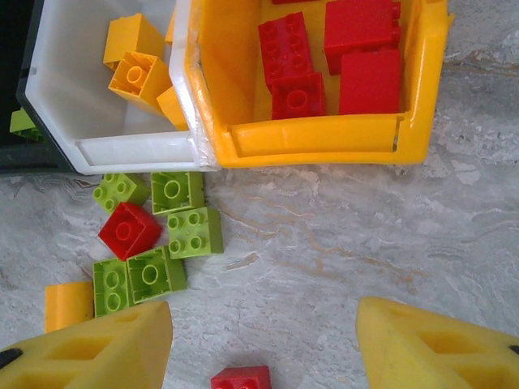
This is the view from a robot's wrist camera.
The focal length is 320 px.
Determine how far the end effector tips are from the orange bin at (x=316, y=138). (Unit: m) -> 0.110 m.
The distance from the gripper fingertips to the lone red brick is what? (Unit: m) -> 0.116 m.
How far must the end effector move forward until its tips are level with the loose legos? (Unit: m) -> 0.126 m.
What is the lateral distance, with direction, from the gripper tips to the loose legos? (Unit: m) -> Left 0.096 m.
